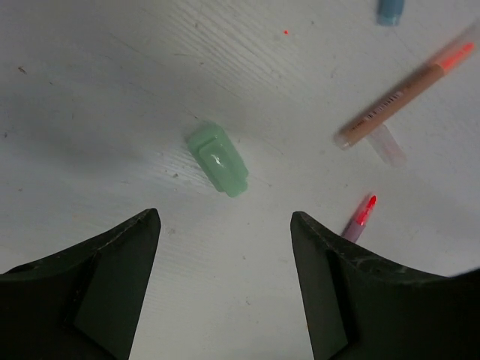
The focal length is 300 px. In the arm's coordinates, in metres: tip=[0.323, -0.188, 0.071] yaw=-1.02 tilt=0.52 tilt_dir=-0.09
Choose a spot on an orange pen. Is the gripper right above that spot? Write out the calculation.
Orange pen: pixel (462, 48)
Where the gripper would land: (201, 174)
Error right in the picture: about 0.177 m
Error up in the picture: about 0.073 m
Picture right, in the arm's axes = (cos(yaw), sin(yaw)) = (cos(-1.02), sin(-1.02)) = (0.523, -0.852)
Picture up, in the arm's axes = (-sin(yaw), cos(yaw)) = (0.852, 0.523)
Move = error right * picture right + error up * picture up = 0.177 * (0.523, -0.852) + 0.073 * (0.852, 0.523) = (0.155, -0.113) m
New position = tip + move = (0.323, -0.188) + (0.155, -0.113) = (0.478, -0.301) m
Distance to move = sqrt(0.155^2 + (-0.113)^2) = 0.192 m
Lined up (within 0.02 m)? 0.192 >= 0.02, so no
